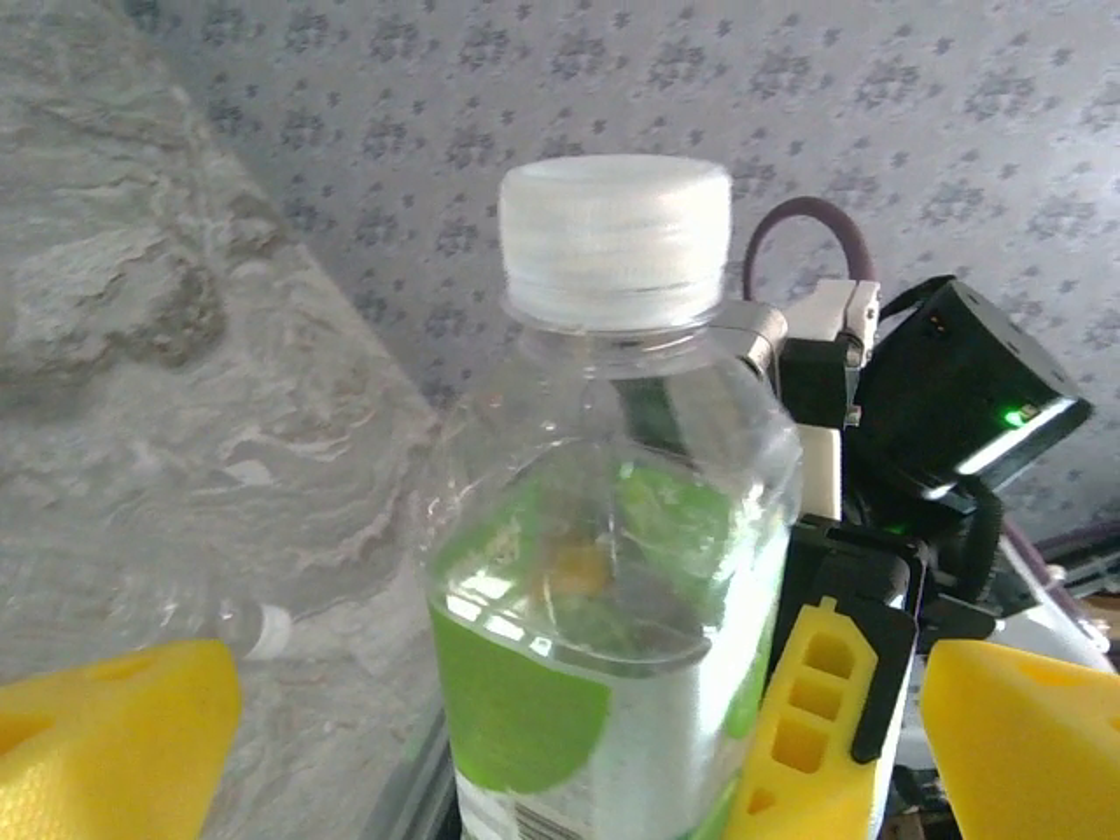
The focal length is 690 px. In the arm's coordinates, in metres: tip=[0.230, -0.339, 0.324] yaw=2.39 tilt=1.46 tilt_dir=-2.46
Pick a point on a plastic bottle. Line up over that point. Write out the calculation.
Plastic bottle: pixel (608, 494)
Spot straight below the gripper: (563, 686)
Offset right in the image ≈ -0.011 m (measured parallel to the ground, though from here the point appears right of the landing spot)
Offset up in the image ≈ 0.018 m
Image right, in the arm's axes = (cos(yaw), sin(yaw)) = (cos(2.39), sin(2.39)) = (-0.731, 0.683)
Image up, in the arm's axes = (-sin(yaw), cos(yaw)) = (-0.683, -0.731)
Move = offset right × image right + offset up × image up = -0.011 × (-0.731, 0.683) + 0.018 × (-0.683, -0.731) = (-0.004, -0.021) m
New position = tip + move = (0.230, -0.339) + (-0.004, -0.021) = (0.226, -0.360) m
Length of the move = √((-0.004)² + (-0.021)²) = 0.021 m
Lined up already (within 0.02 m)? 0.021 ≥ 0.02, so no
